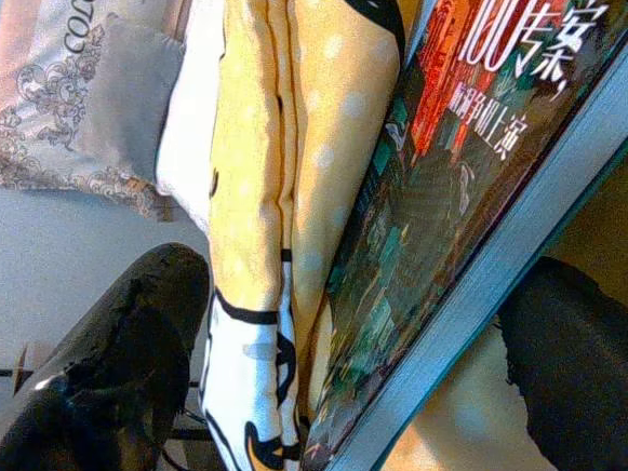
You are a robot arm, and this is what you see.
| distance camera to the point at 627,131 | 64 mm. |
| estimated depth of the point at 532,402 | 81 mm. |
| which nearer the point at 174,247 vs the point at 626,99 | The point at 626,99. |
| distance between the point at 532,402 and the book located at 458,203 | 40 mm. |
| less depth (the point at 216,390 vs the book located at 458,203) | The book located at 458,203. |
